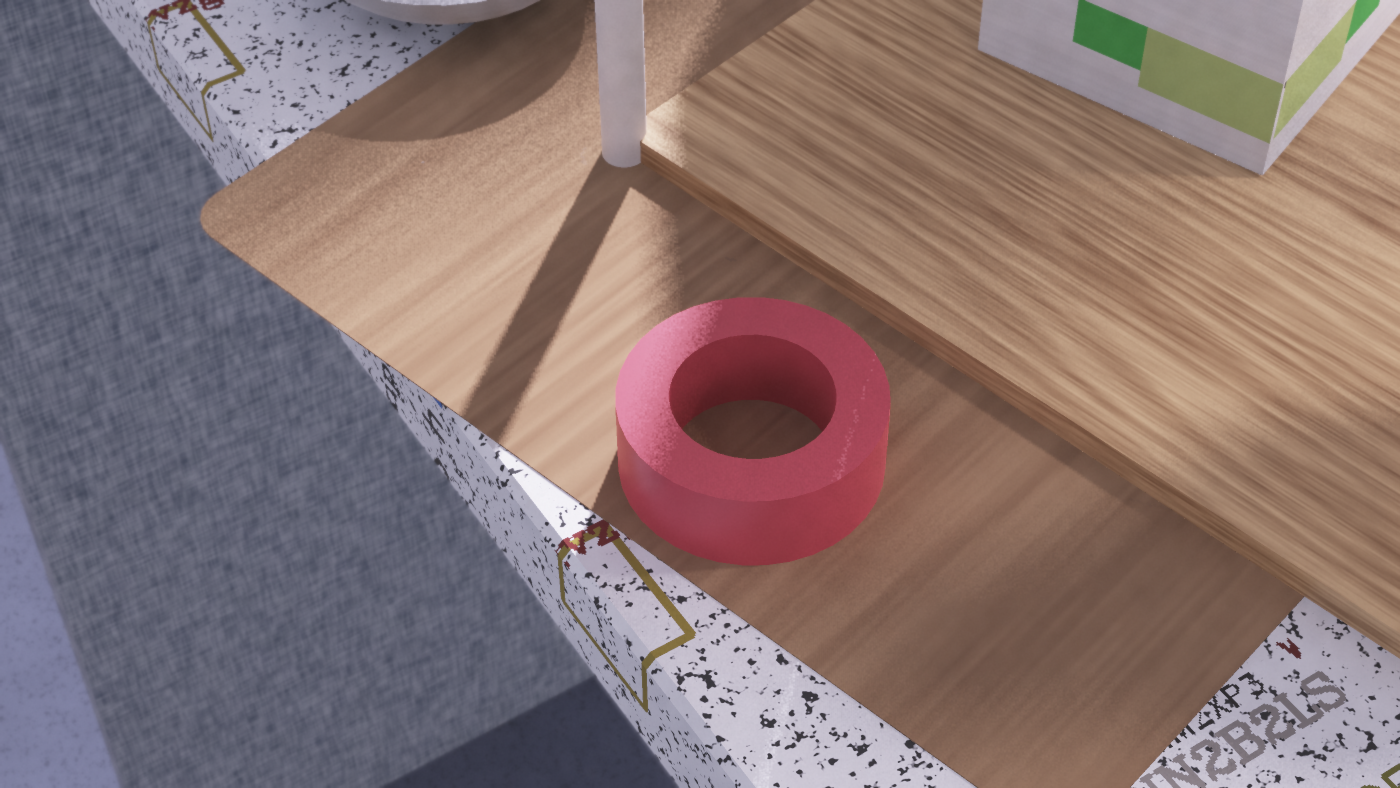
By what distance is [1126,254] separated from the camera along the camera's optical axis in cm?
48.9

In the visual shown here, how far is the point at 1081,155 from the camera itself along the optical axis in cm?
51.0

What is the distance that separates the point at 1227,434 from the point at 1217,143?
0.265 feet

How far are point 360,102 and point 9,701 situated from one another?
3.624 feet

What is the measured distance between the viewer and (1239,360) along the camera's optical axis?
46.8 centimetres

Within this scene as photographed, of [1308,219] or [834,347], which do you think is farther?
[1308,219]

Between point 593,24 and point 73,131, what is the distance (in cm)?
53.3

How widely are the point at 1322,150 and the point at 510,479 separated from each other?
19.4 centimetres

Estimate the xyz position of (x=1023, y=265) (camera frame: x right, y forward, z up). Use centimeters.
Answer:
(6.7, 48.7, 2.7)

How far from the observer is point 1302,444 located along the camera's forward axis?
0.453 metres

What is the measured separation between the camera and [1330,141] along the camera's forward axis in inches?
20.16

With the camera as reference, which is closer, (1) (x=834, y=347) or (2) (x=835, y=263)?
(1) (x=834, y=347)

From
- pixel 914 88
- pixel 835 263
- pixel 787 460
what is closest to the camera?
pixel 787 460

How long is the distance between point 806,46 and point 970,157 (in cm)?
5.1

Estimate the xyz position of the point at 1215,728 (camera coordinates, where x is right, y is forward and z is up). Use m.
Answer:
(0.092, 0.417, -0.060)

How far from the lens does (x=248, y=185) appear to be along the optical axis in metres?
0.514

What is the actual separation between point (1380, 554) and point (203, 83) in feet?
0.923

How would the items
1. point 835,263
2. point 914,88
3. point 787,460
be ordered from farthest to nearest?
point 914,88, point 835,263, point 787,460

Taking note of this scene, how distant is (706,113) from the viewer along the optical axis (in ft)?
1.704

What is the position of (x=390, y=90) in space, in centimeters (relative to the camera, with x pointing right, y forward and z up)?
(-7.1, 53.5, 6.9)

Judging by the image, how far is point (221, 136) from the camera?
1.769ft

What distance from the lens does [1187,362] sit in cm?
46.8

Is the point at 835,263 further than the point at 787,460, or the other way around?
the point at 835,263
